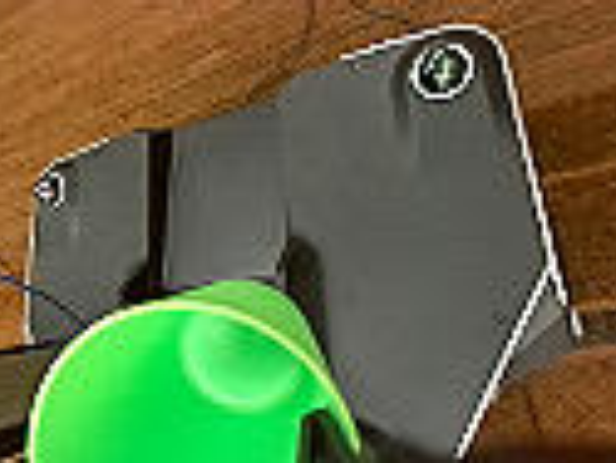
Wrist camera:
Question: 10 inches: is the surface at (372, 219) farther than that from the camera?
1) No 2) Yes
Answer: 2) Yes

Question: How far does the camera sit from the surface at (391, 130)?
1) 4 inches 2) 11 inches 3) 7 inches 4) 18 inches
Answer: 4) 18 inches

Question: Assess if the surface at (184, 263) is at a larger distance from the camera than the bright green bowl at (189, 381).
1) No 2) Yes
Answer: 2) Yes

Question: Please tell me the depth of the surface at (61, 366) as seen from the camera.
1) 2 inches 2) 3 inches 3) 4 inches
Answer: 3) 4 inches

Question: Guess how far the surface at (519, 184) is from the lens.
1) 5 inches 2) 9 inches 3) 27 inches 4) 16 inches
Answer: 4) 16 inches

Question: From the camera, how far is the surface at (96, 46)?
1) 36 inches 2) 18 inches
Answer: 1) 36 inches

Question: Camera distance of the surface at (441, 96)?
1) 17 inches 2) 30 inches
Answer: 1) 17 inches

